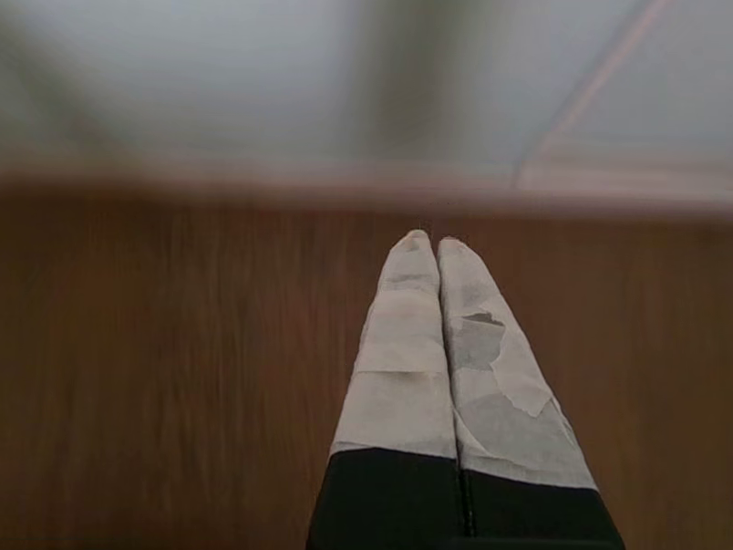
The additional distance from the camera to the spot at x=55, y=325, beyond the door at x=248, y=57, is 22.3 cm.
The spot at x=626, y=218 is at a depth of 84.3 cm.
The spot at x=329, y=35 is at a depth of 51.4 cm.
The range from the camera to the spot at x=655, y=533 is 76.5 cm.
